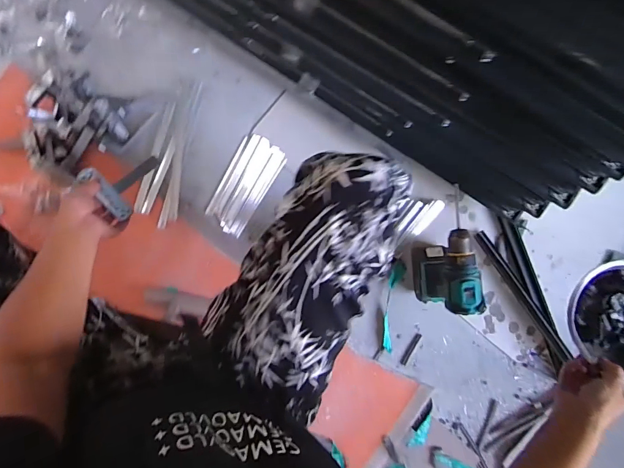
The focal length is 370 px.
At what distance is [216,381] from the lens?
0.457m

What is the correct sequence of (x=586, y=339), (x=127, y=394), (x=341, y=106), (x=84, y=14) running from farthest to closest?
(x=84, y=14), (x=341, y=106), (x=586, y=339), (x=127, y=394)

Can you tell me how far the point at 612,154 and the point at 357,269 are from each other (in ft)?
1.371

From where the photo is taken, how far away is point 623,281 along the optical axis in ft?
1.927

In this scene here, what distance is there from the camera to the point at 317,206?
1.264ft

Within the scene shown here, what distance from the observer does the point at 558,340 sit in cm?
81.3

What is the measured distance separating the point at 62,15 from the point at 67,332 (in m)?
0.928

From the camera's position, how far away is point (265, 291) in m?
0.423

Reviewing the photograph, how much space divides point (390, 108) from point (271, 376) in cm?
57.3

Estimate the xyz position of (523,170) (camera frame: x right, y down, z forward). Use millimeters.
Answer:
(374, -112, 673)

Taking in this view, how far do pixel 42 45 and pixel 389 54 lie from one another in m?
0.877

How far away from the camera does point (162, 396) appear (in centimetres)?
44.8

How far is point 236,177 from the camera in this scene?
0.912 metres

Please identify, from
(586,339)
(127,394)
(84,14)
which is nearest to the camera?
(127,394)

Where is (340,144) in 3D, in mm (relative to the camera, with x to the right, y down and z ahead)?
(67, -214, 901)

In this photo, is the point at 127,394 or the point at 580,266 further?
the point at 580,266

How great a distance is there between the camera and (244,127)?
920mm

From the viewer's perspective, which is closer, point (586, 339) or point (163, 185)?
point (586, 339)

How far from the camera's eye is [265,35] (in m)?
0.792

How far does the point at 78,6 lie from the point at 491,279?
121.3 centimetres

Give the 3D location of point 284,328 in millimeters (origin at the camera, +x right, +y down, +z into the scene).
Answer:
(-31, 103, 411)

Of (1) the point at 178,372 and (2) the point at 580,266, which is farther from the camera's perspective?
(2) the point at 580,266

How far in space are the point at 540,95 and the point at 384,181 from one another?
308 millimetres
